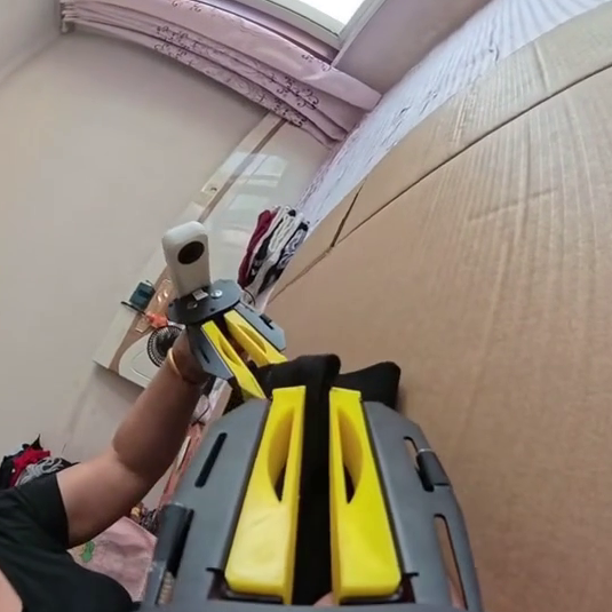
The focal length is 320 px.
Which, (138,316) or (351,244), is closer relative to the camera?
(351,244)

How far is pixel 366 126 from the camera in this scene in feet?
9.225

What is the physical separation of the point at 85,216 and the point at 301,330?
3.089 meters

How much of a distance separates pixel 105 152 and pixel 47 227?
1021 millimetres

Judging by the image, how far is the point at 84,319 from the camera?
8.562 ft

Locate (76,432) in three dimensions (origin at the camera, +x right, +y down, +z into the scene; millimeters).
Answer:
(-2112, 1011, 2324)

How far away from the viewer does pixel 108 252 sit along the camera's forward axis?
2841mm

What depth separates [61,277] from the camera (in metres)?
2.616

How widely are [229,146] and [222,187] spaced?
63.6 centimetres

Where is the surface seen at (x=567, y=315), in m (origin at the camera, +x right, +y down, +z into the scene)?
(0.223, -0.007, 0.228)

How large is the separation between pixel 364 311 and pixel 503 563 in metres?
0.487

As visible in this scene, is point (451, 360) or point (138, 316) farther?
point (138, 316)

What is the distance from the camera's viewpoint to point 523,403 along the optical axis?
21.9 centimetres

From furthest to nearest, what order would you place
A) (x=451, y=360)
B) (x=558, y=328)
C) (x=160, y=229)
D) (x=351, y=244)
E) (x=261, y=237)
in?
(x=160, y=229)
(x=261, y=237)
(x=351, y=244)
(x=451, y=360)
(x=558, y=328)

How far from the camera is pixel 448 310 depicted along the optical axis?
38.0cm

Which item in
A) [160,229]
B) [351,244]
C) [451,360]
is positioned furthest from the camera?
[160,229]

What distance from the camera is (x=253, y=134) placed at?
372.3 centimetres

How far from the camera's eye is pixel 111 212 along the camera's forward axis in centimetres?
294.6

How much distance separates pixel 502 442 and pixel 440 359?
13.7 centimetres

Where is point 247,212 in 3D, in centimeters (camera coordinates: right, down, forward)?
(-59.5, -99.7, 336.8)

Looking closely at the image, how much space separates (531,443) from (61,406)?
3297 mm

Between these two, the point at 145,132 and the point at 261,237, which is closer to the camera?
the point at 261,237

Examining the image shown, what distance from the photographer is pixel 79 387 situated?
2.443 metres
